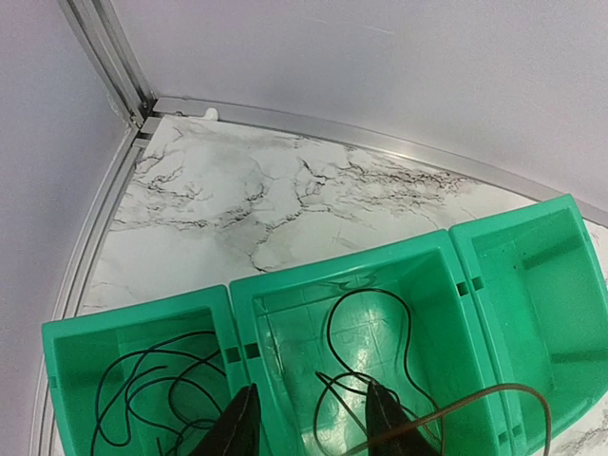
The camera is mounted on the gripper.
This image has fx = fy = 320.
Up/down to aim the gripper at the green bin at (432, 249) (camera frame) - Up.
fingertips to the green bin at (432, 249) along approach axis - 3.3 in.
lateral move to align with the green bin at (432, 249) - Right: 2.5 in.
